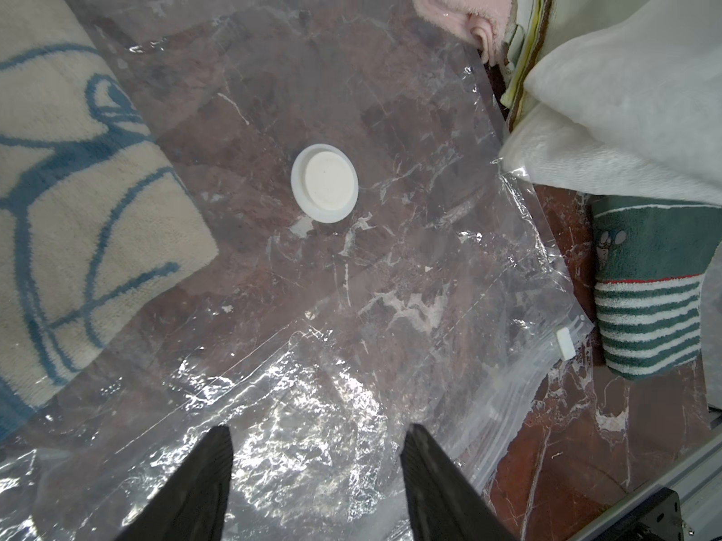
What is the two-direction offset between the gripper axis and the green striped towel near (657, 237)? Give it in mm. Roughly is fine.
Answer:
Right by 347 millimetres; down by 25 millimetres.
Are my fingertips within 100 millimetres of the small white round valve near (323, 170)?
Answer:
No.
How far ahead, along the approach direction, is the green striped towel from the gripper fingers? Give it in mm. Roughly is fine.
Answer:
225 millimetres.
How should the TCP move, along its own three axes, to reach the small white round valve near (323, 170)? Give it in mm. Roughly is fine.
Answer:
Right by 5 millimetres; up by 49 millimetres; forward by 157 millimetres.
